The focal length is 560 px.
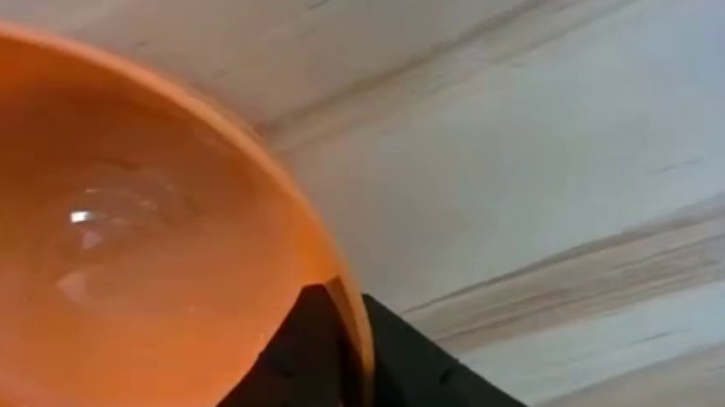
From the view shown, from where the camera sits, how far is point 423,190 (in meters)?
0.117

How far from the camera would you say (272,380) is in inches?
2.66

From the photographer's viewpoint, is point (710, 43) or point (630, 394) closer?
point (710, 43)

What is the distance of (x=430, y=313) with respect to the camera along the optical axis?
132 millimetres

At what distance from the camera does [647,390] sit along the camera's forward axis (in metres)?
0.150

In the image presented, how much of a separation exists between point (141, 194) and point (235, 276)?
28 millimetres

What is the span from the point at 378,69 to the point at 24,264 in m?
0.090

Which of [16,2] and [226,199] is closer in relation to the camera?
[16,2]

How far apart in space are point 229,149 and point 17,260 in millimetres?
59

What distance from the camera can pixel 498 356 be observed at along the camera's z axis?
140mm

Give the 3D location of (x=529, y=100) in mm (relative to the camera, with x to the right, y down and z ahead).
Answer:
(31, -20, 110)

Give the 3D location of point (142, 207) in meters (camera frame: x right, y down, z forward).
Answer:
(-0.047, 0.001, 0.114)

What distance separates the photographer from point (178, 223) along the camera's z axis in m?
0.116

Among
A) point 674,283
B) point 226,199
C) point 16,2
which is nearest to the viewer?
point 16,2

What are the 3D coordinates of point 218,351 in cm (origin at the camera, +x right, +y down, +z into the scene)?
(-3.6, 3.6, 13.2)

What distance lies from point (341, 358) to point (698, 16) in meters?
0.088

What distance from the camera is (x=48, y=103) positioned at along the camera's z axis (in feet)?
0.330

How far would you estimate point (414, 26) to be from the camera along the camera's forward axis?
0.101m

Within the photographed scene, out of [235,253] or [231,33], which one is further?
[235,253]

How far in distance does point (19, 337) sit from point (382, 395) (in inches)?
3.92

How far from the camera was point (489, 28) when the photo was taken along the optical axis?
0.339ft

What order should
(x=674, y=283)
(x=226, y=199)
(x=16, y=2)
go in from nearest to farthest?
(x=16, y=2) < (x=226, y=199) < (x=674, y=283)
